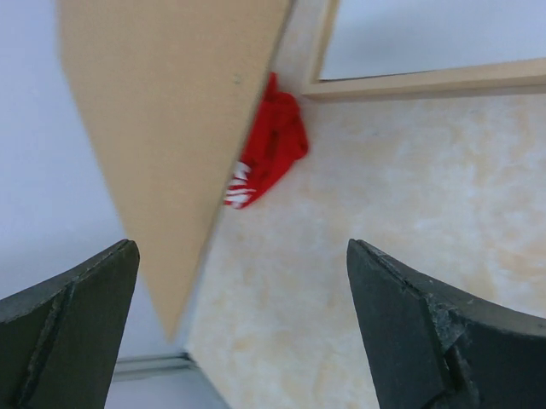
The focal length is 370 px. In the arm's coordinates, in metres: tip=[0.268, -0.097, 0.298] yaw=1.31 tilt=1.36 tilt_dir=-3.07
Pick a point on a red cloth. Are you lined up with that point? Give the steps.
Red cloth: at (277, 144)
Where the gripper would land if lowered vertically: (532, 286)
Gap right in the image ≈ -0.259 m
Gap up in the image ≈ 0.222 m
Image right, in the arm's axes = (cos(yaw), sin(yaw)) = (cos(1.31), sin(1.31)) = (0.258, 0.966)
Image up, in the arm's axes = (-sin(yaw), cos(yaw)) = (-0.966, 0.258)
Move = gap right · image right + gap up · image up = -0.259 · (0.258, 0.966) + 0.222 · (-0.966, 0.258) = (-0.281, -0.193) m
New position = tip + move = (0.268, -0.097) + (-0.281, -0.193) = (-0.013, -0.290) m
Distance to move = √((-0.281)² + (-0.193)²) = 0.341 m
Lined up (within 0.02 m)? 0.341 ≥ 0.02, so no
